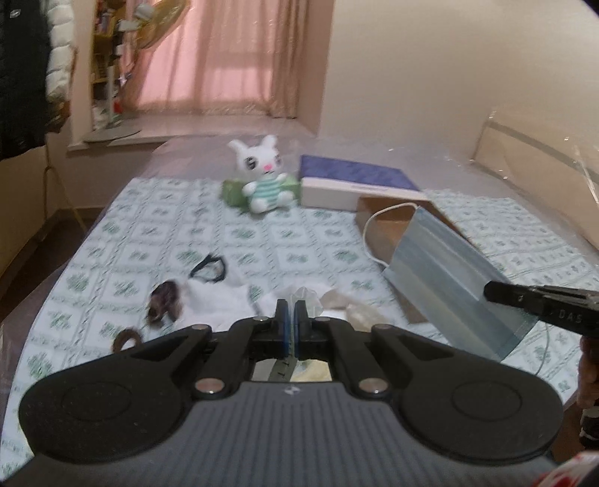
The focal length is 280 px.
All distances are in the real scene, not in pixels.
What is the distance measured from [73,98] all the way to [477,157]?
2.676 m

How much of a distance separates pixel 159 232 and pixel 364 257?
1.383ft

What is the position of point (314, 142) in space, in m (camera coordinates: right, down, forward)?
(0.105, -0.454, 1.280)

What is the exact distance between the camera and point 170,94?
1.813 metres

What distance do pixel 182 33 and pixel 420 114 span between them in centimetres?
179.7

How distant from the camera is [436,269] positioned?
0.266m

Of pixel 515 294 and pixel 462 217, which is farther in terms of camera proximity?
pixel 462 217

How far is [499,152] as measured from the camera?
1.456 metres

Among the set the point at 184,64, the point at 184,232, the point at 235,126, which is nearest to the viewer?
the point at 184,232

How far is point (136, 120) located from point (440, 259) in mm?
2147

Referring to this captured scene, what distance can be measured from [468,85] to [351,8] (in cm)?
94.6

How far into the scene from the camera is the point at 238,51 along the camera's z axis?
1.740 m

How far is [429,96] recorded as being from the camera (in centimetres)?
142.6

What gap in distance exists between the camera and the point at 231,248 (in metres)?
0.526

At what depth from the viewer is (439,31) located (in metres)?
1.185

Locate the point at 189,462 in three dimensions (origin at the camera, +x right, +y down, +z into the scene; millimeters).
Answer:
(-18, 39, 35)

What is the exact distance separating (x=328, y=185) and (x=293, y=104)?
1.542 meters

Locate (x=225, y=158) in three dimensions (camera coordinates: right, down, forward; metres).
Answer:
(-0.243, -0.289, 0.968)

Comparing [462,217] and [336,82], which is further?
[336,82]

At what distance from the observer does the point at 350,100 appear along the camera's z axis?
1.386m

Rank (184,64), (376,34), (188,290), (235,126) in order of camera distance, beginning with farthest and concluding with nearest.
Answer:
(184,64) → (235,126) → (376,34) → (188,290)

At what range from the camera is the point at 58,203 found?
127.5 centimetres

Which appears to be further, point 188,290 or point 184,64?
point 184,64
